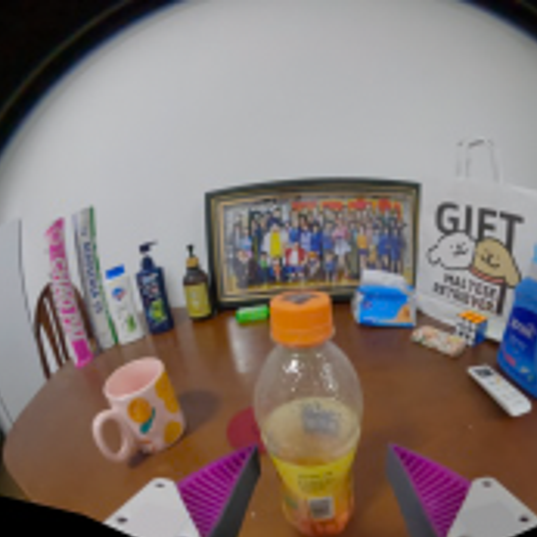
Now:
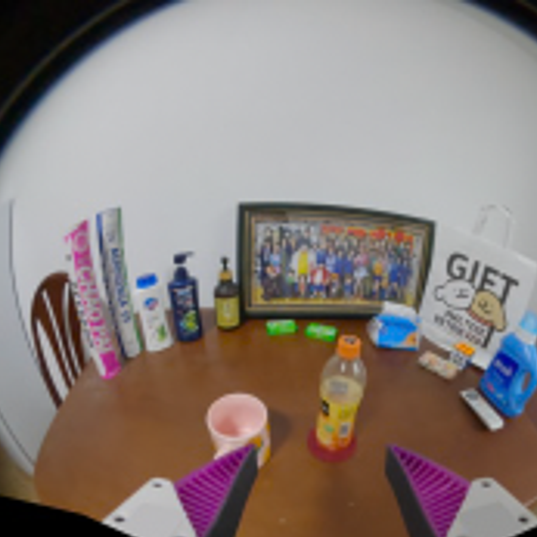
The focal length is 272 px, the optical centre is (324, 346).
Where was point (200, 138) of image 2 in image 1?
[171, 141]
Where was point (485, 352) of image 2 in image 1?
[500, 319]
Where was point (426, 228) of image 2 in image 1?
[412, 191]
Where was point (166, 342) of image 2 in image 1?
[136, 333]
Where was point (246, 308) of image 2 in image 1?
[220, 298]
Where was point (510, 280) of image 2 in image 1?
[512, 218]
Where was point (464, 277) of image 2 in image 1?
[458, 229]
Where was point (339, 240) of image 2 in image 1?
[313, 215]
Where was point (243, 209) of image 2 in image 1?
[210, 197]
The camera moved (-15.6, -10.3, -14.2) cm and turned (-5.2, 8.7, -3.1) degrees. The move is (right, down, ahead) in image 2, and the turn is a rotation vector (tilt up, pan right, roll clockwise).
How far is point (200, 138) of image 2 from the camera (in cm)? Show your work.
In image 1: (171, 141)
Lens distortion: too large to triangulate
Estimated depth ≈ 56.0 cm
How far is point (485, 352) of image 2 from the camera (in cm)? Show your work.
In image 1: (500, 319)
Lens distortion: too large to triangulate
Estimated depth ≈ 68.0 cm
